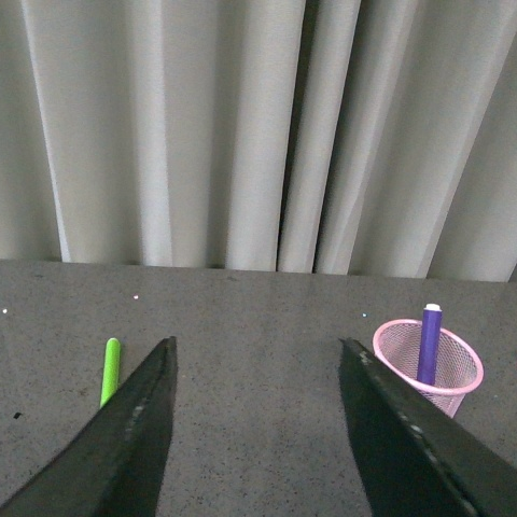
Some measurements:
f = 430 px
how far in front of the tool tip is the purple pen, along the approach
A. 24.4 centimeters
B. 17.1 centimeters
A
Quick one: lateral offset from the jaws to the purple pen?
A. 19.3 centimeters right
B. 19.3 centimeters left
A
